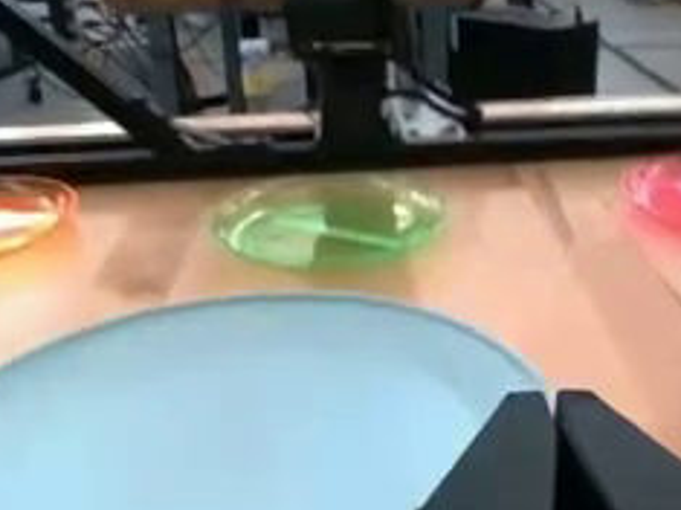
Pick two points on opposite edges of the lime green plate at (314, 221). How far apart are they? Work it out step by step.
Physical size ≈ 14.9 cm
Opposite edges: (212, 224), (441, 224)
Apparent size = 441 − 212 = 229 px
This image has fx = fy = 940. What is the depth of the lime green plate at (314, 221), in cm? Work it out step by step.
Depth = focal length × physical size / apparent size = 940 × 14.9 / 229 = 61.2 cm
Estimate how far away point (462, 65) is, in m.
2.766
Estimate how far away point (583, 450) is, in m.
0.088
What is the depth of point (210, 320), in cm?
47.1
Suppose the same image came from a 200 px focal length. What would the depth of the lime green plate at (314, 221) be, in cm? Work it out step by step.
Depth = focal length × physical size / apparent size = 200 × 14.9 / 229 = 13.0 cm
